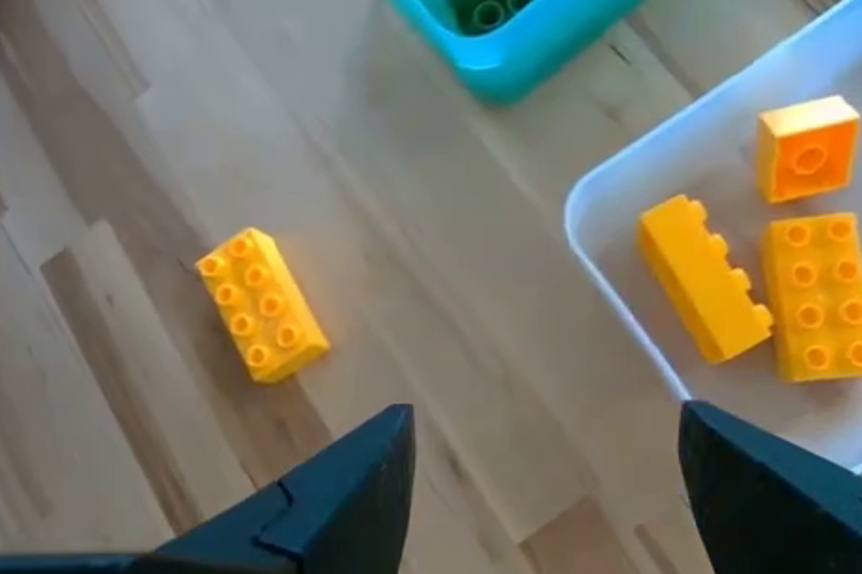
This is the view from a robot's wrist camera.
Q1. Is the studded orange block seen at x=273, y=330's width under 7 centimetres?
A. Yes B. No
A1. A

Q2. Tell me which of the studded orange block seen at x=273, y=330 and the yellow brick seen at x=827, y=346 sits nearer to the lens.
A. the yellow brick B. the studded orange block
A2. A

